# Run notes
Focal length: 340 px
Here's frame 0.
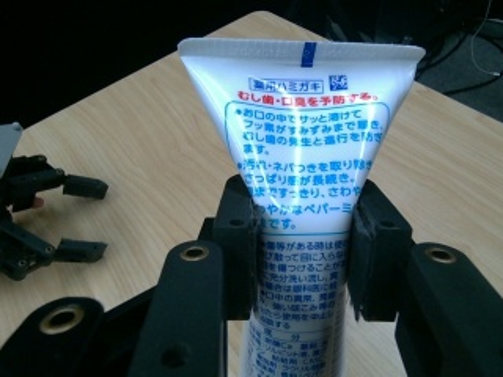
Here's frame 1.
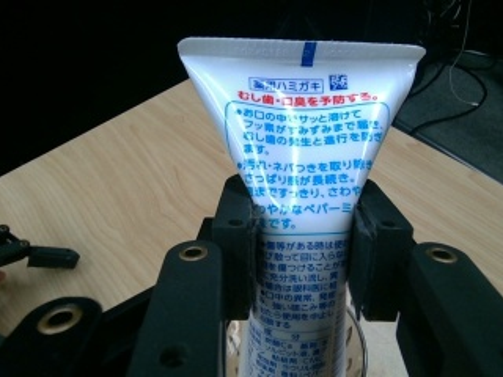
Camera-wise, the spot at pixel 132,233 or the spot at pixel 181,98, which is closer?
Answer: spot at pixel 132,233
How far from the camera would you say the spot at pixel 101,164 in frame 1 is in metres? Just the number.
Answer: 0.439
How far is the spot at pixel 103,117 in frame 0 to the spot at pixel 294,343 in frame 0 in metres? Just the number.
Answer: 0.452
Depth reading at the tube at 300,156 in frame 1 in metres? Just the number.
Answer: 0.085
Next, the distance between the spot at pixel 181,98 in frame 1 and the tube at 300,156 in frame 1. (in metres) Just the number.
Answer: 0.459
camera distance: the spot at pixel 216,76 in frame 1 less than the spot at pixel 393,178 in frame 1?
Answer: Yes
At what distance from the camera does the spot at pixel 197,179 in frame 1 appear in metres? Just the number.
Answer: 0.402
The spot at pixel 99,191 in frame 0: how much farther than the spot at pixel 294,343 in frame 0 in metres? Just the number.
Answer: 0.272
